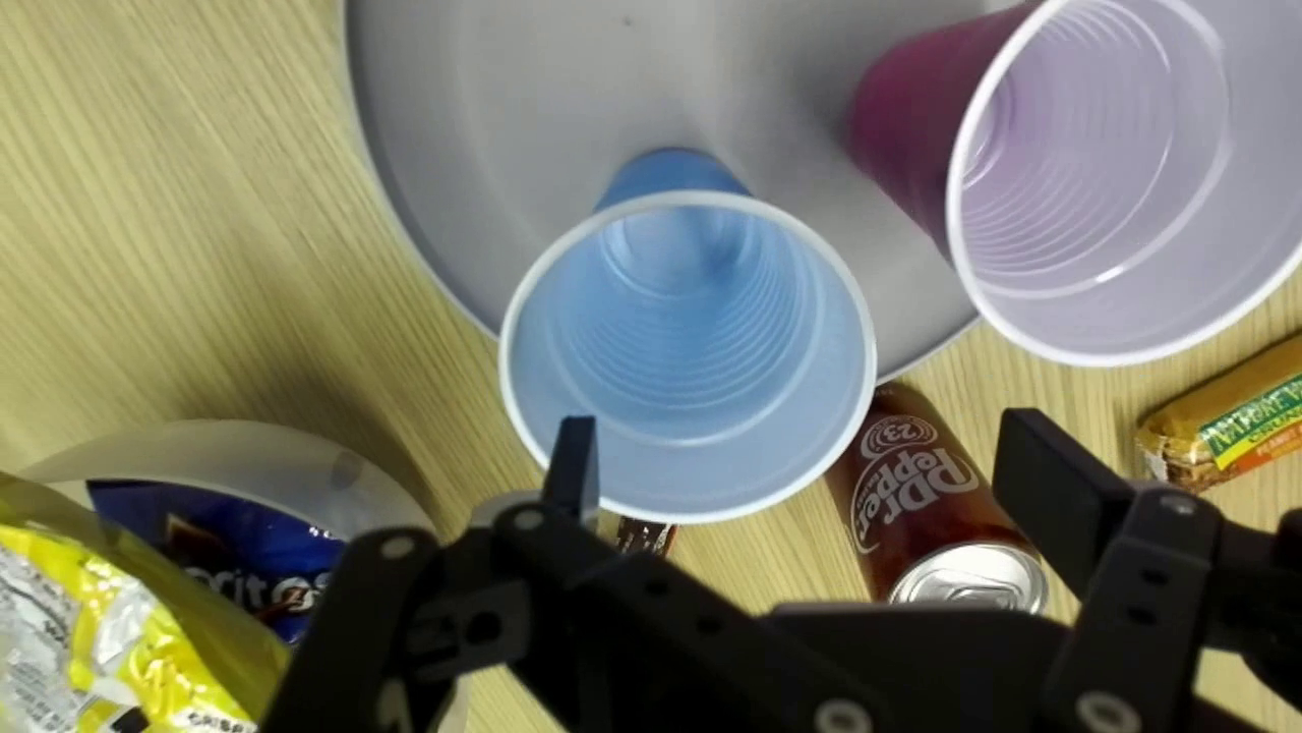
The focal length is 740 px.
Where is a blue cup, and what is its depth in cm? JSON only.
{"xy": [691, 347], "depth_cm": 26.1}
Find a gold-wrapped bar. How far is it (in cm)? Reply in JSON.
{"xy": [1235, 424], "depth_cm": 31.9}
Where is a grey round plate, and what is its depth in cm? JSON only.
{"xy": [467, 132], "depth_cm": 26.8}
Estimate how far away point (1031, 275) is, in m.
0.21
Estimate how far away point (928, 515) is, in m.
0.25
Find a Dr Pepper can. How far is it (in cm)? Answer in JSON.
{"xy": [915, 488], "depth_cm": 26.3}
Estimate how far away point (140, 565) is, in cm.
21.8
